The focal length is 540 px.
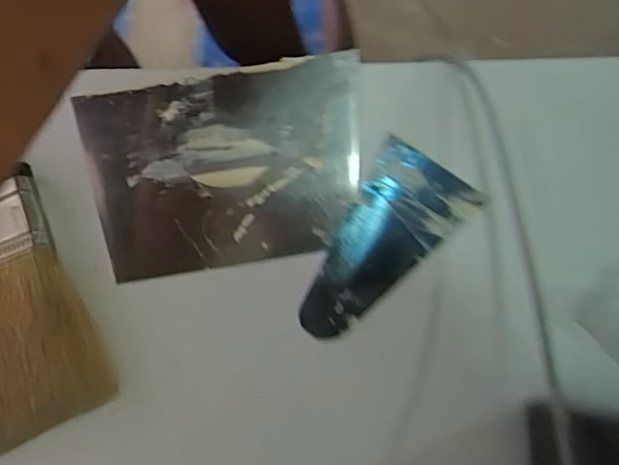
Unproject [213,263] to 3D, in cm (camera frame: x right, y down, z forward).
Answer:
(-4.4, 1.4, 25.1)

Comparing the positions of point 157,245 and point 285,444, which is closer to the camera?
point 285,444

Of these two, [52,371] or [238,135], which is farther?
[238,135]

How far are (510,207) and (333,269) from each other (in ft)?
0.265

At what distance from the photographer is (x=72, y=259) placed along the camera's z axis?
0.828 ft

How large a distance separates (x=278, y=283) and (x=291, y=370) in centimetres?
3.9

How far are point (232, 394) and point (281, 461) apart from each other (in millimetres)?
35

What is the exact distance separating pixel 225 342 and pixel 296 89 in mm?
130

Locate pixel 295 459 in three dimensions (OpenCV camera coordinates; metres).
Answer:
(-0.006, 0.096, 0.230)

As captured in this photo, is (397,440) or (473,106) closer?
(397,440)

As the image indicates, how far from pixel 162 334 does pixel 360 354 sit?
0.295ft

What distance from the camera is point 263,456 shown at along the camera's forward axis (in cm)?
23.2

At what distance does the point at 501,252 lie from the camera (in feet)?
0.776

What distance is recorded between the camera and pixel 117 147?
0.266 metres

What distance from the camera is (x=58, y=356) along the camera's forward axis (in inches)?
8.89

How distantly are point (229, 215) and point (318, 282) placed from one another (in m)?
0.053

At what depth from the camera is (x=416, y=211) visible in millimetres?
253

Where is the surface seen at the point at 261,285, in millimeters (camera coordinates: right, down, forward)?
(-22, 24, 247)

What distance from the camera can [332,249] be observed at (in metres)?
0.251

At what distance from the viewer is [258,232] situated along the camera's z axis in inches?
9.91

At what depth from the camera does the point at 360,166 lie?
0.858 feet
